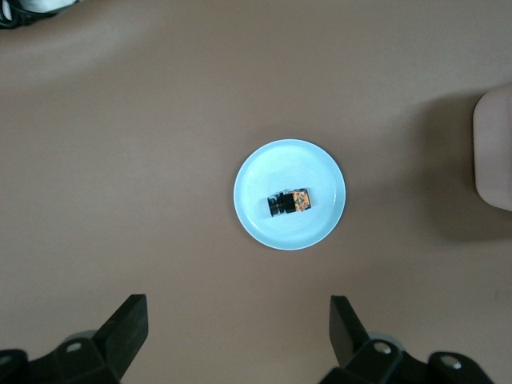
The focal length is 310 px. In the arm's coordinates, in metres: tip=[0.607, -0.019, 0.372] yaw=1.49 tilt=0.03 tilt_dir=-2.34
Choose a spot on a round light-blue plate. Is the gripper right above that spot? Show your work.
Round light-blue plate: at (289, 164)
Where the gripper would land: (258, 217)
Error right in the picture ≈ 0.054 m
Error up in the picture ≈ 0.089 m
Picture right, in the arm's axes = (cos(yaw), sin(yaw)) = (cos(1.49), sin(1.49)) = (0.081, 0.997)
Picture up, in the arm's axes = (-sin(yaw), cos(yaw)) = (-0.997, 0.081)
Move = error right × picture right + error up × picture up = 0.054 × (0.081, 0.997) + 0.089 × (-0.997, 0.081) = (-0.084, 0.061) m
Goal = tip + move = (0.607, -0.019) + (-0.084, 0.061) = (0.523, 0.042) m
Distance to move = √((-0.084)² + 0.061²) = 0.104 m
Lined up (within 0.02 m)? 0.104 ≥ 0.02, so no
